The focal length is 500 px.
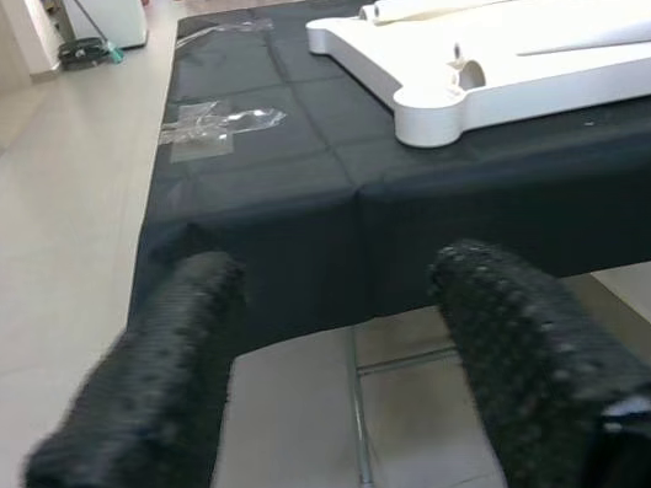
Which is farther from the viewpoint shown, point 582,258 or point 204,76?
point 204,76

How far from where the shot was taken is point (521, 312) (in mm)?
73

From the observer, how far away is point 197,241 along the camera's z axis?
1.062 ft

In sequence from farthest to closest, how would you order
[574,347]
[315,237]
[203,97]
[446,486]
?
[446,486] → [203,97] → [315,237] → [574,347]

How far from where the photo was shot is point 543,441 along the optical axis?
0.067 m

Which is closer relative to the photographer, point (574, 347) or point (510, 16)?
point (574, 347)

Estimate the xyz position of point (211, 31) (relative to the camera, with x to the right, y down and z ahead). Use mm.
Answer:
(-190, -355, 823)

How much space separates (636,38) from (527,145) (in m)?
0.166

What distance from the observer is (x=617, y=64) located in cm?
38.6

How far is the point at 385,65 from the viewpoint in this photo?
476 millimetres

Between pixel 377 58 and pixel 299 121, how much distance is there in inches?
4.63

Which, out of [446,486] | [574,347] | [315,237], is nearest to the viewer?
[574,347]

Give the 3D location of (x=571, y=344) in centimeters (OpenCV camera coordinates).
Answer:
(3.1, 1.3, 6.5)

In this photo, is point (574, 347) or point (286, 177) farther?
point (286, 177)

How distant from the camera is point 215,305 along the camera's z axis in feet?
0.264

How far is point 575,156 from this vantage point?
34.7 centimetres

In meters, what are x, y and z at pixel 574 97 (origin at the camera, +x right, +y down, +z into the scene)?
(0.193, -0.114, 0.393)

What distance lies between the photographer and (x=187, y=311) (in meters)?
0.074

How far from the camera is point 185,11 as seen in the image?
1.393 m

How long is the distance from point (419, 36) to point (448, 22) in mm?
74

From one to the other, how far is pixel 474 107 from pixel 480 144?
0.097 ft

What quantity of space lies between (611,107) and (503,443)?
40.5 cm

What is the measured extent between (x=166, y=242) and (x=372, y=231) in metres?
0.134
